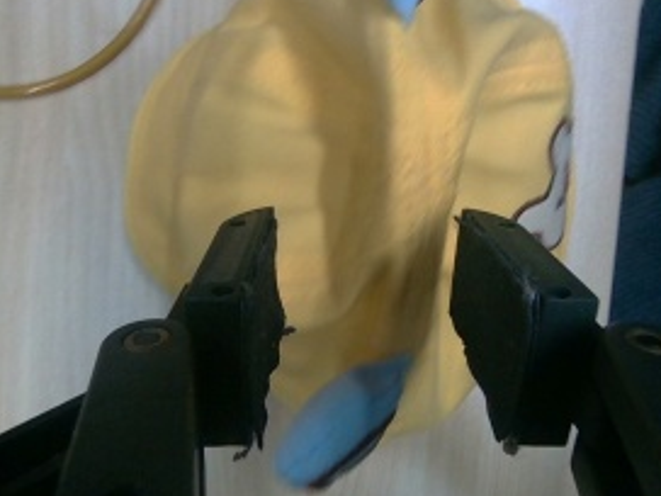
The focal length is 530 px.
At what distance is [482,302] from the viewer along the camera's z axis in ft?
0.309

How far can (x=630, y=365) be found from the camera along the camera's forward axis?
0.066 meters

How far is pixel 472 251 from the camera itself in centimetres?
9.9

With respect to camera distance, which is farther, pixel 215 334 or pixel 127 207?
pixel 127 207

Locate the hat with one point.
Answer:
(351, 127)

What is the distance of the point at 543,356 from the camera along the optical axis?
0.254 ft

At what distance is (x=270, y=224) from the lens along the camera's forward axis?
11.0cm

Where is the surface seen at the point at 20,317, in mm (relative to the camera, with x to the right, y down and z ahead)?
(-148, 33, 247)

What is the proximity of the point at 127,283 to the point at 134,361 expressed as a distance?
0.191m

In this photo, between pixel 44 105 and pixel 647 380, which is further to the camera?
pixel 44 105

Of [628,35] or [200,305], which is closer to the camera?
[200,305]

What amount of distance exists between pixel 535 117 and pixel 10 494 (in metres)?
0.130

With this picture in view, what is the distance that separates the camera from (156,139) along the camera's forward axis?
0.717 ft

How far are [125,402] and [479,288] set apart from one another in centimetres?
6.2

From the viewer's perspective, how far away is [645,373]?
0.065 m

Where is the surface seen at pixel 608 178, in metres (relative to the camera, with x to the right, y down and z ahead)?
(0.128, -0.032, 0.244)

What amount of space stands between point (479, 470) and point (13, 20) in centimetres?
30.2

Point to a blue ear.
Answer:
(339, 416)

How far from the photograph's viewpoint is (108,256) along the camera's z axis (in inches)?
9.64
